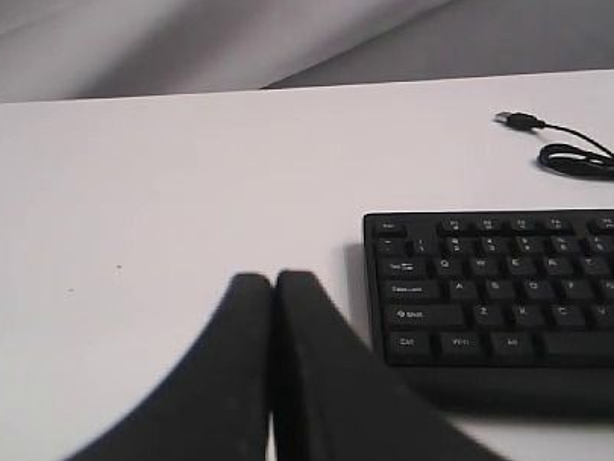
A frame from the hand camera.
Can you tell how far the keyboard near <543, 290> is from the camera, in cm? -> roughly 38.0 cm
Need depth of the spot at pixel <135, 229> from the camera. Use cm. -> roughly 48.0 cm
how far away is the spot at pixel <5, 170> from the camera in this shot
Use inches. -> roughly 21.3 in
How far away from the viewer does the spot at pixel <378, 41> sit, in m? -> roughly 0.821 m
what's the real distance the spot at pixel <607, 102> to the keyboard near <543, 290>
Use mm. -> roughly 276 mm
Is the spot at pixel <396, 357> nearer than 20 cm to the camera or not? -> no
